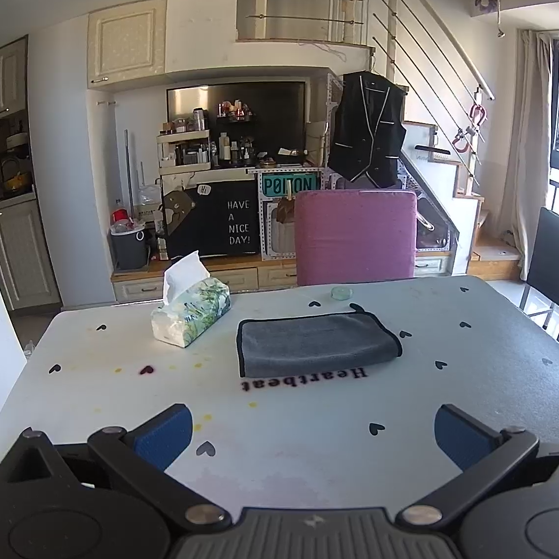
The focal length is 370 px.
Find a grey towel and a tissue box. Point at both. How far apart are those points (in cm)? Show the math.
Grey towel: at (332, 341), depth ≈ 71.5 cm
Tissue box: at (181, 321), depth ≈ 66.9 cm
Offset across the image ≈ 29.0 cm
Depth offset = 71.5 - 66.9 = 4.6 cm
Distance = sqrt(offset across the image^2 + depth offset^2) = sqrt(29.0^2 + 4.6^2) = 29.4 cm
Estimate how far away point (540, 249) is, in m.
1.705
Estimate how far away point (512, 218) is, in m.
2.821
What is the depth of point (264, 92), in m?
2.125
